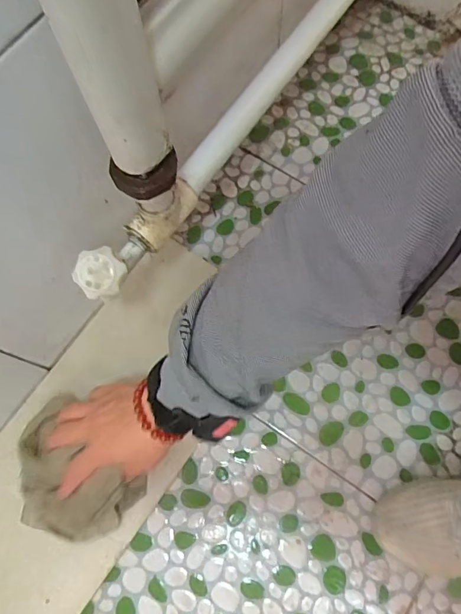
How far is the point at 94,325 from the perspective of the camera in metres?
0.56

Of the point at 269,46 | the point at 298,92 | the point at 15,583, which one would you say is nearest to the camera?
the point at 15,583

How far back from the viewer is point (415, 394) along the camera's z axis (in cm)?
54.0

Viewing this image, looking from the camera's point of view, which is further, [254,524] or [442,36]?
[442,36]

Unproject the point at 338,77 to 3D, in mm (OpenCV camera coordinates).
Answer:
(162, -346, 674)

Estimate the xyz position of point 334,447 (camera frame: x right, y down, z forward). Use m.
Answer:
(0.123, 0.165, 0.526)

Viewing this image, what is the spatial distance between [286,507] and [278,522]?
0.02m

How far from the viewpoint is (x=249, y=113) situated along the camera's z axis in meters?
0.48

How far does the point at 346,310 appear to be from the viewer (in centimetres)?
24.3

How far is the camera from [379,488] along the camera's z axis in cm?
51.2

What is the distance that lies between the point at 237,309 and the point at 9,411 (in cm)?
39.7

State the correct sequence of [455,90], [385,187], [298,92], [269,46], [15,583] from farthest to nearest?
[298,92] → [269,46] → [15,583] → [385,187] → [455,90]

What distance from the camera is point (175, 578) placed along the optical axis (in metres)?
0.49

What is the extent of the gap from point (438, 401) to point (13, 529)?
51.3 centimetres

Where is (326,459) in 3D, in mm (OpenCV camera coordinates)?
(112, 178, 523)

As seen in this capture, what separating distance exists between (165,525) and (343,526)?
0.656ft

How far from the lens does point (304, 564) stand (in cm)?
49.5

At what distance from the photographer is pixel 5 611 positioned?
1.595 ft

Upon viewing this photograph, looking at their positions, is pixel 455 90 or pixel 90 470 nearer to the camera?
pixel 455 90

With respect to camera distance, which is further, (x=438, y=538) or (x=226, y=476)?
(x=226, y=476)

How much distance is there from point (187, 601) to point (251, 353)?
35.4cm

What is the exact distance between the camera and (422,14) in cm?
68.3

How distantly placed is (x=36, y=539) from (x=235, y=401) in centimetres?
33.2
